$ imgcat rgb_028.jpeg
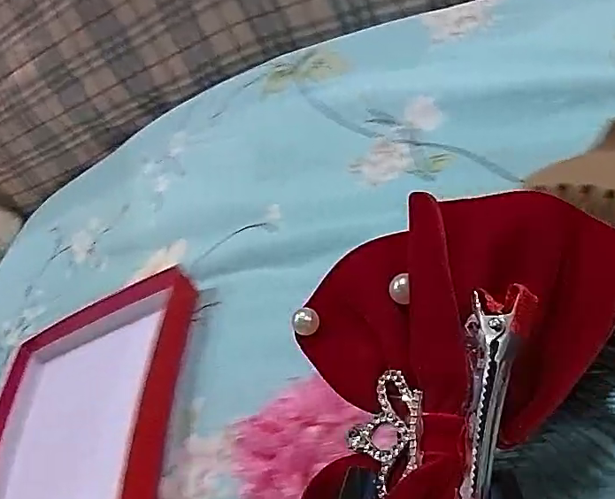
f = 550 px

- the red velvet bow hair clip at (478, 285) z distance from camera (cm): 12.3
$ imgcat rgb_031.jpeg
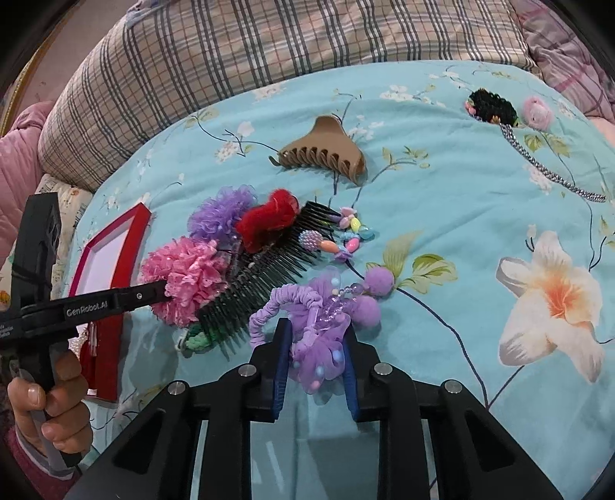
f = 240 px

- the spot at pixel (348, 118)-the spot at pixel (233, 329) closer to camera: spot at pixel (233, 329)
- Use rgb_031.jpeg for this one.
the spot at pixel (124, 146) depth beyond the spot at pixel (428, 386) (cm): 32.3
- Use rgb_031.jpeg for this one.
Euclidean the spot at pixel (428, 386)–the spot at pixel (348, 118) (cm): 27.7
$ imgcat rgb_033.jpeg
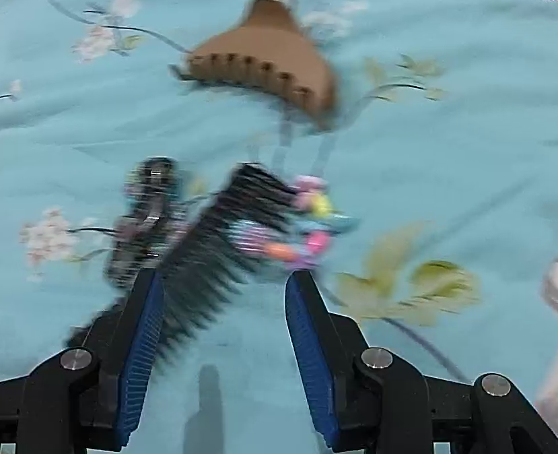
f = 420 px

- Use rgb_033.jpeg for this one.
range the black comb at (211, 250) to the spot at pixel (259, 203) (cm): 3.1
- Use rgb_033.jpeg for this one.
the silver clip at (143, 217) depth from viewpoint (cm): 22.0
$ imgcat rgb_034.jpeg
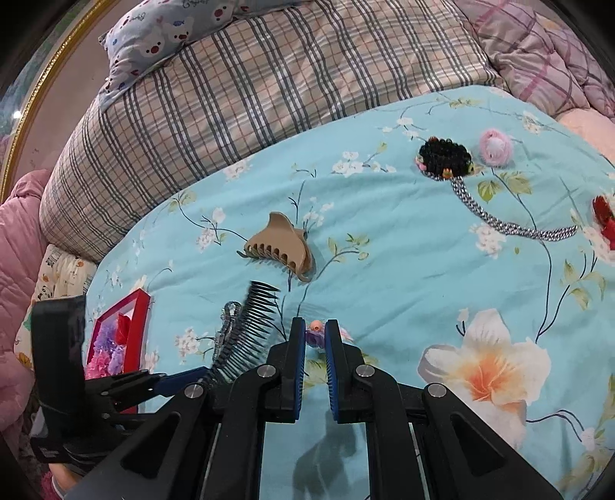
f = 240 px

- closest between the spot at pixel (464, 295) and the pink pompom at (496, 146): spot at pixel (464, 295)
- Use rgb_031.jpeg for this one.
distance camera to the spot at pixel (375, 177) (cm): 18.8
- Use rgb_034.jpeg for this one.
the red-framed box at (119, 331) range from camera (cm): 29.2
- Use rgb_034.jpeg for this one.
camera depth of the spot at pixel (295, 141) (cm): 38.8
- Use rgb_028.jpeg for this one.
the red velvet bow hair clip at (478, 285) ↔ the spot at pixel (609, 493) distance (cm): 10.2
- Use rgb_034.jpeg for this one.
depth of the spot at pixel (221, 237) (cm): 35.0
